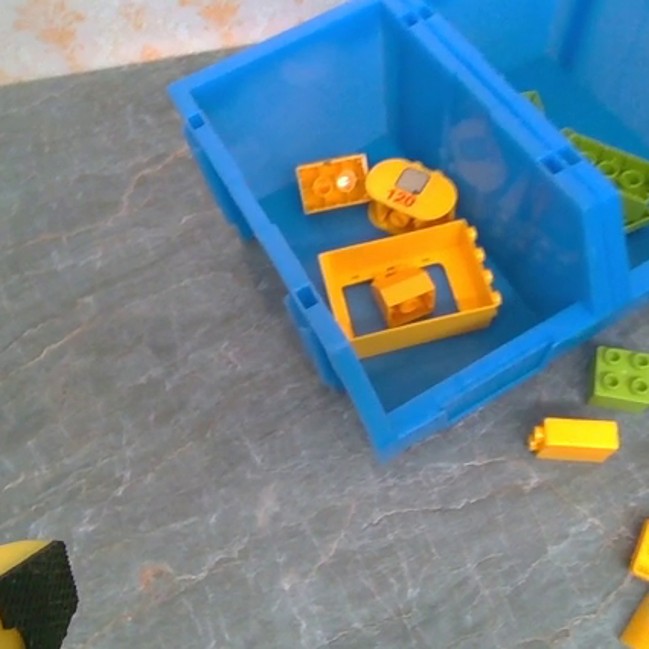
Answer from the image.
Q: Suppose the frame gets spun around a half turn. Would the small orange block at pixel (404, 293) then be to the left or right of the small green square brick at pixel (625, 370)?
1: right 2: left
A: 1: right
Q: Would sliding the small green square brick at pixel (625, 370) leftward in the image start closing the horizontal gap to the small orange block at pixel (404, 293)?
1: yes 2: no
A: 1: yes
